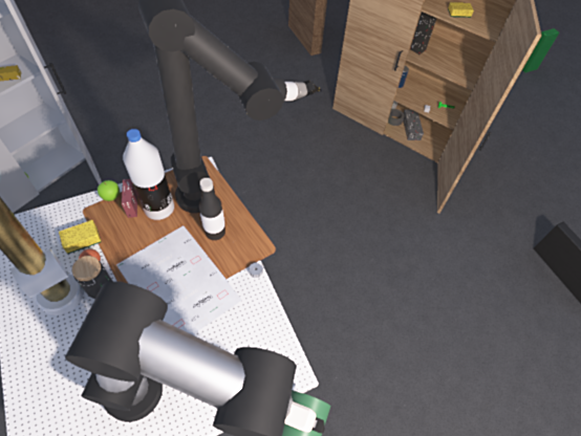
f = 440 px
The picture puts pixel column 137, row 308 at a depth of 0.60 m.
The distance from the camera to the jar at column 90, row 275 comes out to 1.06 m.
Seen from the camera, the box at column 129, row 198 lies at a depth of 1.25 m.
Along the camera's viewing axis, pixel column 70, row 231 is 1.22 m out.
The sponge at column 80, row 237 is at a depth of 1.21 m.
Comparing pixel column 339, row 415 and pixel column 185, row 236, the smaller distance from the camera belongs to pixel column 185, row 236.
